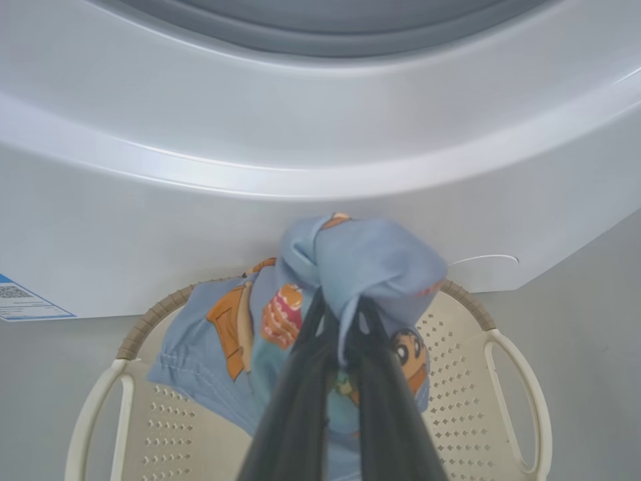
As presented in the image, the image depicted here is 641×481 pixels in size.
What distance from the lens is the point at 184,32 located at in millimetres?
126

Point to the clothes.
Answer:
(358, 258)

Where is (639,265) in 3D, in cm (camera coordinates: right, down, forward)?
(47.6, 3.8, 43.3)

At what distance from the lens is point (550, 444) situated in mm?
195

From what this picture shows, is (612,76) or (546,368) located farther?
(546,368)

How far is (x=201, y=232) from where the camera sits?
218mm

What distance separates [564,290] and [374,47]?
431 mm

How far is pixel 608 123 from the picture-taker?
160 millimetres

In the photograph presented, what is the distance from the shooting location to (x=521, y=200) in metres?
0.219

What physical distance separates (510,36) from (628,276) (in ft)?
1.582

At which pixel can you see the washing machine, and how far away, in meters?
[352, 134], 0.177 meters

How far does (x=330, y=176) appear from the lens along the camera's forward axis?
19.6cm

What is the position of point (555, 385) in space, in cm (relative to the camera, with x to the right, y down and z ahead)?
(26.4, 16.4, 34.0)

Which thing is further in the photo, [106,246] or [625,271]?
[625,271]

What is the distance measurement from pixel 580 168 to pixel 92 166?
0.280 m

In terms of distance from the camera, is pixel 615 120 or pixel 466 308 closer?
pixel 615 120

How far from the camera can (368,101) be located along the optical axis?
16.0cm

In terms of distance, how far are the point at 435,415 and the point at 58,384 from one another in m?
0.357

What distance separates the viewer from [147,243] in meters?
0.223
